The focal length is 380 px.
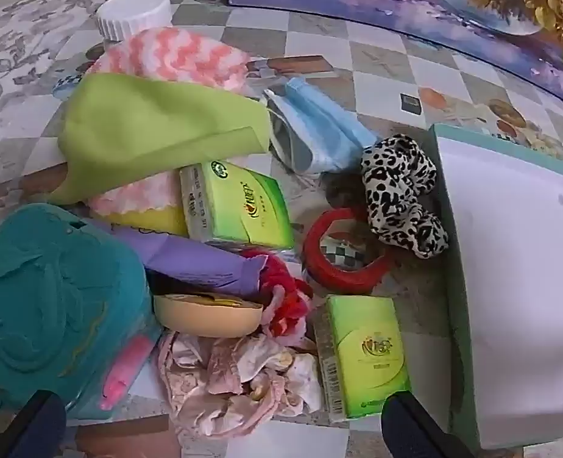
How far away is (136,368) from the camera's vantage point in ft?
0.56

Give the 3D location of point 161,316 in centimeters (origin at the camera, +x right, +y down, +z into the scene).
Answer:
(-5.1, 3.7, 15.0)

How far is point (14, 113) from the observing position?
287mm

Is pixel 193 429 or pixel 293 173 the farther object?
pixel 293 173

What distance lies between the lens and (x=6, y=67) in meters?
0.33

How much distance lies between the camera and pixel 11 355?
10.5 cm

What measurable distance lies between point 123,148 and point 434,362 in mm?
226

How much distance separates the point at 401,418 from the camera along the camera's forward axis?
0.294 ft

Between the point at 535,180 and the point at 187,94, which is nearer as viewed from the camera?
the point at 187,94

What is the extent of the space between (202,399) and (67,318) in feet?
0.28

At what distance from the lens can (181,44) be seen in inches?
8.10

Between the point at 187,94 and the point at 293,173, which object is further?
the point at 293,173

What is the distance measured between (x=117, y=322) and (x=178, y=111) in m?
0.13

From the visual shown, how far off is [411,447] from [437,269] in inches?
7.07

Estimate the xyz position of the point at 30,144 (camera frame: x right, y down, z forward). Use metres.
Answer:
(-0.211, -0.082, 0.266)

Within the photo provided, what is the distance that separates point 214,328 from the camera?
5.76 inches

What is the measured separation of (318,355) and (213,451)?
77 millimetres

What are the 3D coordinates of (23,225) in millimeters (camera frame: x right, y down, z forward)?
(-110, -5, 134)

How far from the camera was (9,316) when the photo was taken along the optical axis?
0.366 ft

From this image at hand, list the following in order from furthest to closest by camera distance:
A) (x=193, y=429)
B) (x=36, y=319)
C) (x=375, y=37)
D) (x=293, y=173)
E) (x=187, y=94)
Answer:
(x=375, y=37)
(x=293, y=173)
(x=187, y=94)
(x=193, y=429)
(x=36, y=319)

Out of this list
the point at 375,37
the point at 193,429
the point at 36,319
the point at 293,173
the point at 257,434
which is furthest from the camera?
the point at 375,37

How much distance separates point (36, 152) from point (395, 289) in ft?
0.98

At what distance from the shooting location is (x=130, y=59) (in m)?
0.20
